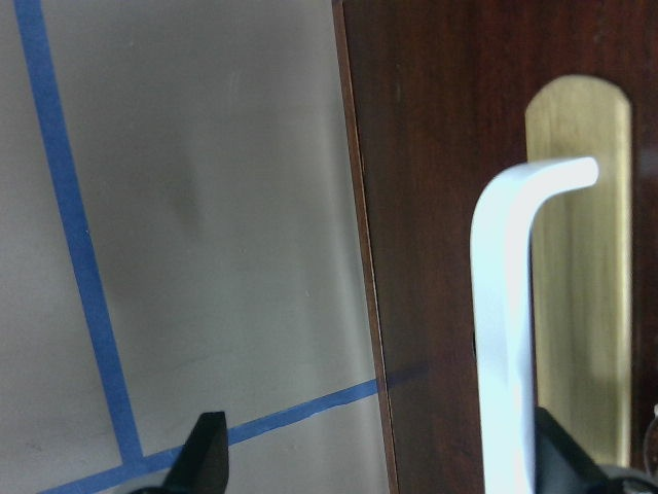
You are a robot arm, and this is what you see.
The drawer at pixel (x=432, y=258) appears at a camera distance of 21.2 centimetres.
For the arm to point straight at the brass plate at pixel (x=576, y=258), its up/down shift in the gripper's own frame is 5.8 centimetres up.
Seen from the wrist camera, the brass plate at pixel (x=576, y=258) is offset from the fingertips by 5.4 centimetres to the right.
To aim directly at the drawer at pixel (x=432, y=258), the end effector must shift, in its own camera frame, up.
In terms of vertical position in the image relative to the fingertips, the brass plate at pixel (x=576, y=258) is further up.
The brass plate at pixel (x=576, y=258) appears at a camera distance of 12.8 centimetres.
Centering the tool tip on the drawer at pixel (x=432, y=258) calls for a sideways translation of 3.2 centimetres to the right.
